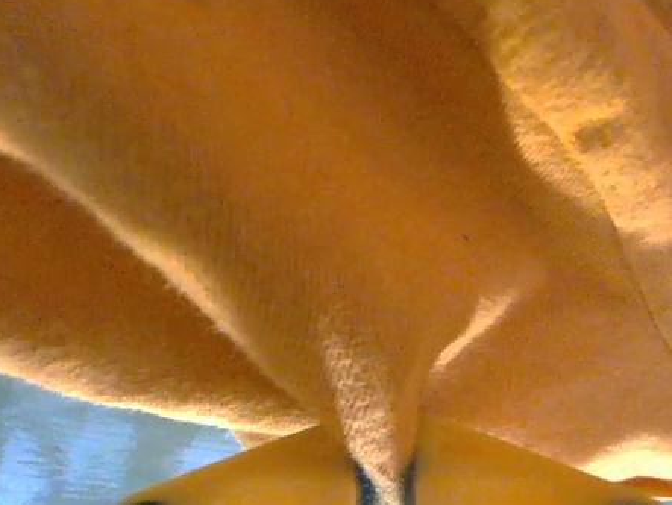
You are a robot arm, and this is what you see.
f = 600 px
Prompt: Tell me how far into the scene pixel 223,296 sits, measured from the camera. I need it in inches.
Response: 3.1 in.

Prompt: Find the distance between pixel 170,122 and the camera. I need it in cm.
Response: 6.6 cm.

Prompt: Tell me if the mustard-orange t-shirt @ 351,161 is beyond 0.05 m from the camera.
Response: Yes.

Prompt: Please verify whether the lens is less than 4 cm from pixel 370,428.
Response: No.

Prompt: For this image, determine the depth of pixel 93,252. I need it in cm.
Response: 8.2 cm.

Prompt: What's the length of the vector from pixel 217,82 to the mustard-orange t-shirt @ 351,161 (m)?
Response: 0.020 m.

